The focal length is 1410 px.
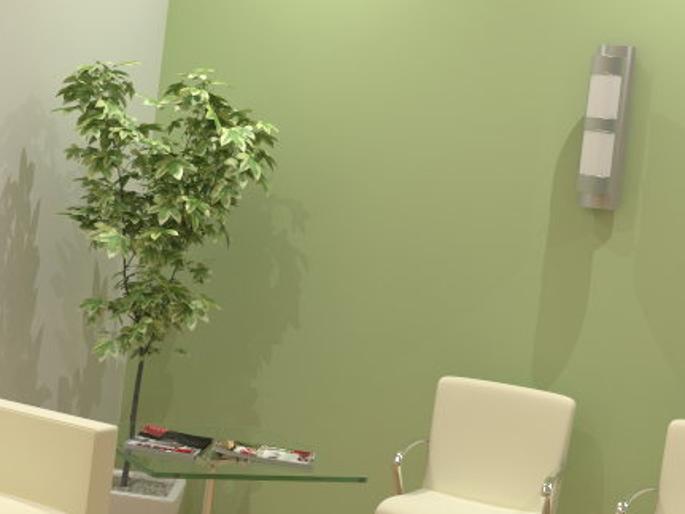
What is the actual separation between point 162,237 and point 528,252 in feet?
4.38

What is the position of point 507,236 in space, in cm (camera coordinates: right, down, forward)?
(60, -8, 527)

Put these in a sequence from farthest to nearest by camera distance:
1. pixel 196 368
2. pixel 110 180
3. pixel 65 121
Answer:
pixel 196 368 → pixel 65 121 → pixel 110 180

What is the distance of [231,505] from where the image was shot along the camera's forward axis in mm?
5755

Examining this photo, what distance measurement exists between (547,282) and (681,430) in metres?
0.72

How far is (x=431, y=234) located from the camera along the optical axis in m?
5.40

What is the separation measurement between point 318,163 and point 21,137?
1191 mm

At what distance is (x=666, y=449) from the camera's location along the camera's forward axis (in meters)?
4.81

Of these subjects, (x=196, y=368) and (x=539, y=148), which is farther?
(x=196, y=368)

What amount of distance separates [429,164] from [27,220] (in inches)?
60.6

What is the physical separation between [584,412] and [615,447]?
160mm

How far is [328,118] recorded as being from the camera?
5586 mm

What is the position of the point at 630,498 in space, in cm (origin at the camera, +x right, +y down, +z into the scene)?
(89, 75, 458)

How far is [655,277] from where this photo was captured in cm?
504

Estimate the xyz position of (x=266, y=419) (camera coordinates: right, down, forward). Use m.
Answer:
(-0.31, 0.65, 5.69)

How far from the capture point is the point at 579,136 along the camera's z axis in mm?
5163

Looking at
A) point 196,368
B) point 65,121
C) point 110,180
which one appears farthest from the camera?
point 196,368

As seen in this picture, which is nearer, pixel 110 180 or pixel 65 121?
pixel 110 180

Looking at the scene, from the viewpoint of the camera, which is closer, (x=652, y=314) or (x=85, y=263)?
(x=652, y=314)

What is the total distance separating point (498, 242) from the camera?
529 centimetres

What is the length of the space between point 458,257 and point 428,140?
46 cm

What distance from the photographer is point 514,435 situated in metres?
5.06

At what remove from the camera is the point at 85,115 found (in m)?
5.11
